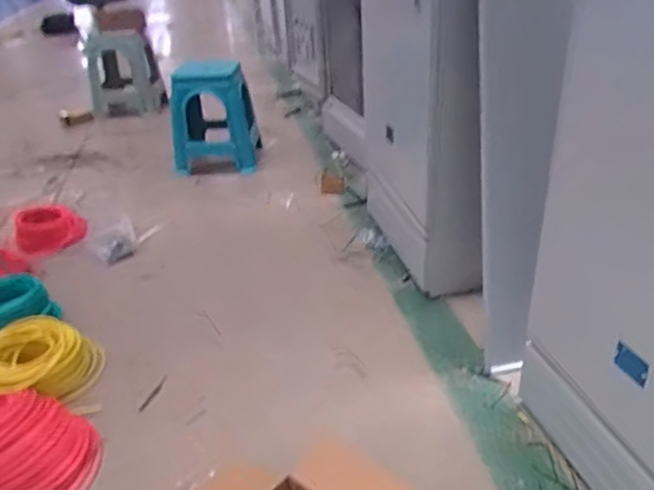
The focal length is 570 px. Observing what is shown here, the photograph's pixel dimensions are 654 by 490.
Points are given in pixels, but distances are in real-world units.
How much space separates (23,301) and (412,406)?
101.5cm

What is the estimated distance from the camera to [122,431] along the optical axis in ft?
4.21

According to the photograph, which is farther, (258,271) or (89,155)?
(89,155)

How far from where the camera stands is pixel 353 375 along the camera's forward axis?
1377mm

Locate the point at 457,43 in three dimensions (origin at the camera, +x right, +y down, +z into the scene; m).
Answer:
(0.306, -0.471, 1.302)

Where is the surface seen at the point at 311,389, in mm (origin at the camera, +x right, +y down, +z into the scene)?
(-36, 350, 1369)

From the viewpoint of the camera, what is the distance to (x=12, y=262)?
175.5 cm

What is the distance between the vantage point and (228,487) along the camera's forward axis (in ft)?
3.41

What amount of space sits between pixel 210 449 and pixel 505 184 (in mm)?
874

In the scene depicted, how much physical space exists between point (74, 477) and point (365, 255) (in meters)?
0.99

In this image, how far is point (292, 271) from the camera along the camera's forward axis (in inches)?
67.22

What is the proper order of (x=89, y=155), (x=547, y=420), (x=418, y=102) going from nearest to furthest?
(x=547, y=420) < (x=418, y=102) < (x=89, y=155)

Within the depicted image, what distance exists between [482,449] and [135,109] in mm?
2164

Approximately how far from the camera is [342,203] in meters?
2.11

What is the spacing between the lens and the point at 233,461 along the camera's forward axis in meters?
1.15

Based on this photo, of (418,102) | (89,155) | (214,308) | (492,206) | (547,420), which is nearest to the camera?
(547,420)

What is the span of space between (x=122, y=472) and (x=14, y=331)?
0.44 m

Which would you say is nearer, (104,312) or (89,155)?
(104,312)

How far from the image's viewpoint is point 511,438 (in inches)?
46.88

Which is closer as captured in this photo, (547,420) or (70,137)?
(547,420)

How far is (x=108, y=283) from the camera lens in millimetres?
1695

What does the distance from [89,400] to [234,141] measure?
142.5 centimetres

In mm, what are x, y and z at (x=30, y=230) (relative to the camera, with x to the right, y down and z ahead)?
(-923, -44, 1826)
